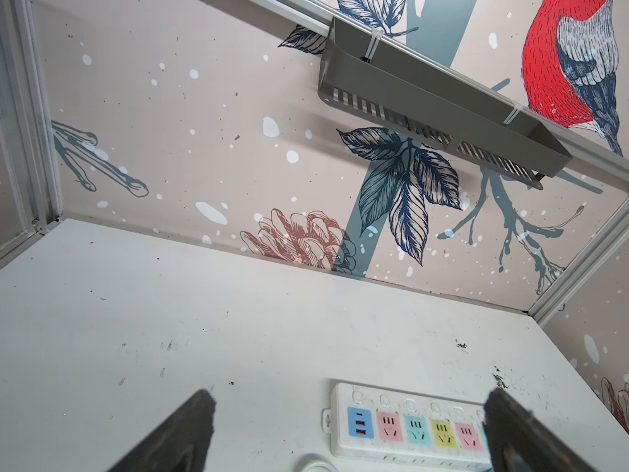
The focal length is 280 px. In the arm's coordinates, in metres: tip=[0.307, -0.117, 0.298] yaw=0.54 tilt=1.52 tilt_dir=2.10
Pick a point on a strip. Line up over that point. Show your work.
Strip: at (403, 426)
Going straight down, the gripper lands: below the image
Error right in the image ~ 0.179 m
Error up in the image ~ 0.156 m
Image right, in the arm's axes = (cos(yaw), sin(yaw)) = (cos(0.54), sin(0.54)) = (0.858, 0.514)
Image up, in the arm's axes = (-sin(yaw), cos(yaw)) = (-0.514, 0.858)
Move = error right * image right + error up * image up = 0.179 * (0.858, 0.514) + 0.156 * (-0.514, 0.858) = (0.073, 0.226) m
Goal = tip + move = (0.307, -0.117) + (0.073, 0.226) = (0.380, 0.109) m
Length of the move = sqrt(0.073**2 + 0.226**2) = 0.237 m
Lined up before the move (within 0.02 m)? 0.237 >= 0.02, so no
